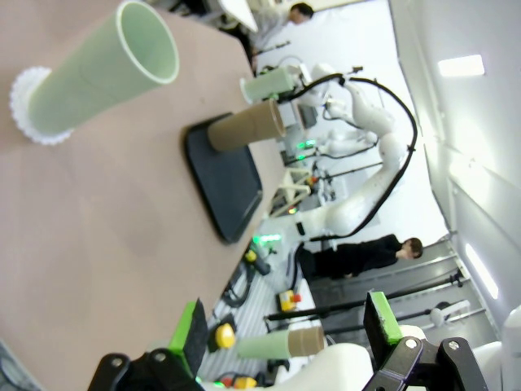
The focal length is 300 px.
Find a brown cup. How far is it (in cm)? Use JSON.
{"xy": [244, 130], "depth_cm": 60.7}
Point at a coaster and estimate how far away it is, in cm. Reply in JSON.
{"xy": [22, 96], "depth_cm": 22.9}
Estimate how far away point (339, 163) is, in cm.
297.8
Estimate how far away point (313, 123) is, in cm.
244.7
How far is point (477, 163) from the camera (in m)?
2.586
